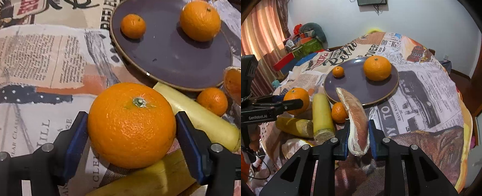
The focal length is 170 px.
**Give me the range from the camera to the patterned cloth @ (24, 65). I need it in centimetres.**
17.2 cm

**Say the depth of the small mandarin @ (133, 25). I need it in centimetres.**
19.6 cm

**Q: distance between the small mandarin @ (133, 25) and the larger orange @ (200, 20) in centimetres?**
9.7 cm

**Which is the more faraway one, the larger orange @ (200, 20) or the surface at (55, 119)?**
The larger orange @ (200, 20)

